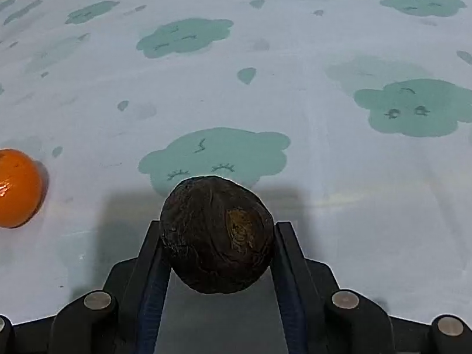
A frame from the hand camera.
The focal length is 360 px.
Does the dark wrinkled brown fruit at pixel x=217, y=229 stretch wider than 0.05 m? Answer: No
Where along the depth axis is the dark wrinkled brown fruit at pixel x=217, y=229, counting from the camera? Report lengths in metres. Answer: 0.100 m
